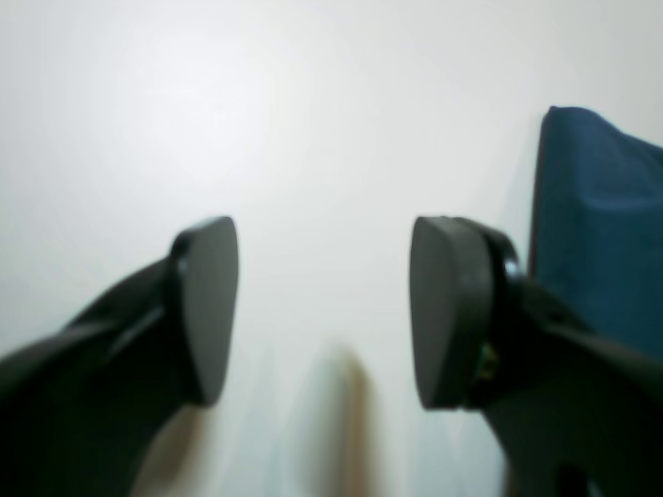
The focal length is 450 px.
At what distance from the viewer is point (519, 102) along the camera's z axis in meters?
0.205

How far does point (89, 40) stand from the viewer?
154 millimetres

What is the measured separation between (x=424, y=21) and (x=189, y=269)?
16.8 centimetres

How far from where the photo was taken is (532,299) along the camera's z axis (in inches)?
3.27

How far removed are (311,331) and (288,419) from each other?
0.098ft

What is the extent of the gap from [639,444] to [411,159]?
0.139 metres

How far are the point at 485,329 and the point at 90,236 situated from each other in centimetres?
12.0

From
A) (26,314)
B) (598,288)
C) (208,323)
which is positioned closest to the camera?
(208,323)

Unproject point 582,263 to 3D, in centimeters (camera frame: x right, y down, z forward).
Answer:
(10.1, 0.6, 18.3)

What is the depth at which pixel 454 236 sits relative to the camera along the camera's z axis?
8.5 centimetres

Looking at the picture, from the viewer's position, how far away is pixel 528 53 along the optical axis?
21.4 centimetres

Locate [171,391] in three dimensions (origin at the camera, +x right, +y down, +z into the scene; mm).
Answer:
(-31, 28, 87)

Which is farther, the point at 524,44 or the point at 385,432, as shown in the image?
the point at 524,44

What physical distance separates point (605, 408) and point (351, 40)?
165 millimetres

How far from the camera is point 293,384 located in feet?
0.486

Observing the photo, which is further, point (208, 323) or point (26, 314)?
point (26, 314)

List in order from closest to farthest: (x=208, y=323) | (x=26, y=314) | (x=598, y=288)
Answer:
1. (x=208, y=323)
2. (x=26, y=314)
3. (x=598, y=288)

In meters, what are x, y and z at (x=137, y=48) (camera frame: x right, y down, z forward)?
(-0.067, -0.068, 0.158)

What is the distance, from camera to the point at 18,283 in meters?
0.131

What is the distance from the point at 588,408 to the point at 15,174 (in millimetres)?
159

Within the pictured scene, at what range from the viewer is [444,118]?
191 mm

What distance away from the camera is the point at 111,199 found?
0.144 metres

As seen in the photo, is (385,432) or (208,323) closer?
(208,323)
